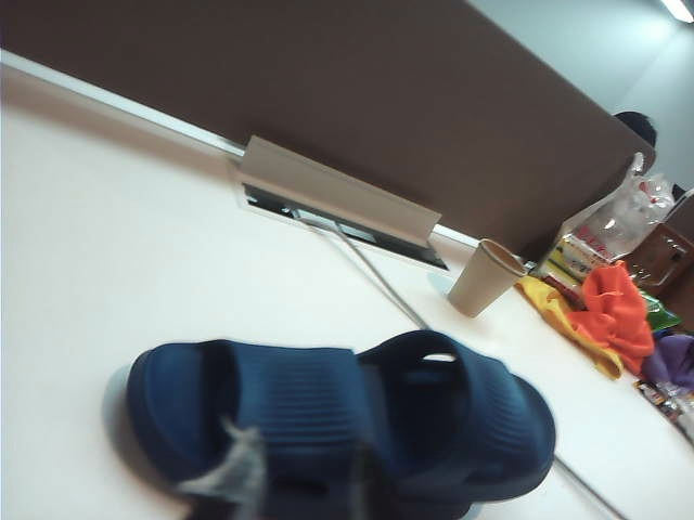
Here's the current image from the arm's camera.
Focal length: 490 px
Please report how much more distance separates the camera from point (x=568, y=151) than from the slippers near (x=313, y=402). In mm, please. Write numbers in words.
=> five hundred eighty-four millimetres
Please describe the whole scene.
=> A pair of dark blue slippers sits on a white table, with a thin cable running behind them to an opening near a brown partition. A paper cup stands farther back, and yellow, orange and purple cloths lie to the right along with a clear plastic bag and other clutter.
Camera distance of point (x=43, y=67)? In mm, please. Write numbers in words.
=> five hundred eighty-six millimetres
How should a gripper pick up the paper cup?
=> Grip its sides gently to avoid crushing it
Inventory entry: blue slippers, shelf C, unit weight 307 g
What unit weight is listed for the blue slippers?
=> The listed unit weight is 307 g.
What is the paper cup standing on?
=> The white tabletop
